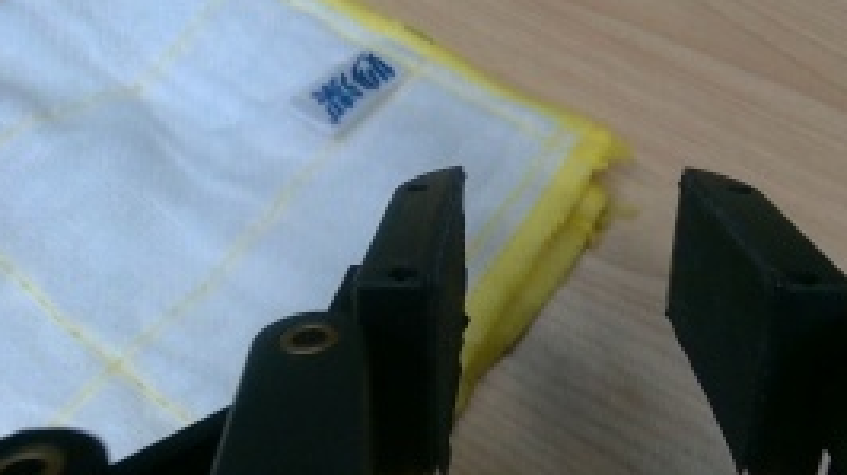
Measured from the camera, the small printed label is 0.150 metres away.
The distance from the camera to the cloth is 0.142 metres.
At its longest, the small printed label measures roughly 0.021 metres.
